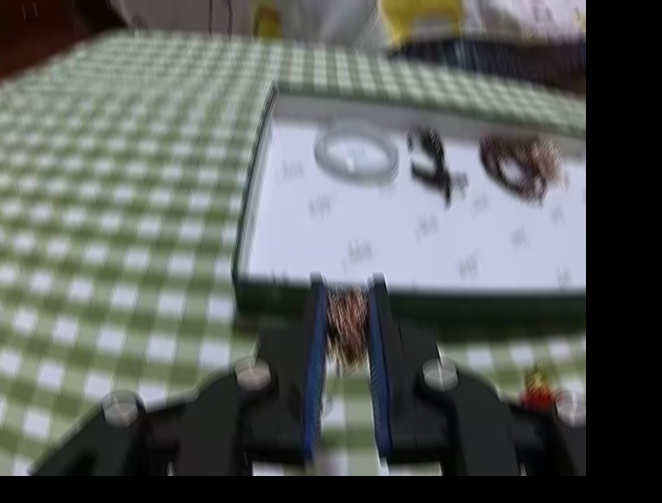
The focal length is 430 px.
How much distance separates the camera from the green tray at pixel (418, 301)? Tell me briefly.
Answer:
Estimated at 21.4 centimeters.
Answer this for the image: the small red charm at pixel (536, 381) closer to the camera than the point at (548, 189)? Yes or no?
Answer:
Yes.
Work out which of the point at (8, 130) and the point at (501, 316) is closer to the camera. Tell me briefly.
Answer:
The nearer one is the point at (501, 316).
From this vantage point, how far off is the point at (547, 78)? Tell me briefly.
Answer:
Close to 106.7 centimeters.
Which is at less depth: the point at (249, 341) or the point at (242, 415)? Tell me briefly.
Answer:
That would be the point at (242, 415).
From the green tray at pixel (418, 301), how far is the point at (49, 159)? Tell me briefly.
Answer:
Just about 29.9 centimeters.
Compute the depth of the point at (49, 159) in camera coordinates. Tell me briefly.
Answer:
The depth is 30.9 centimeters.
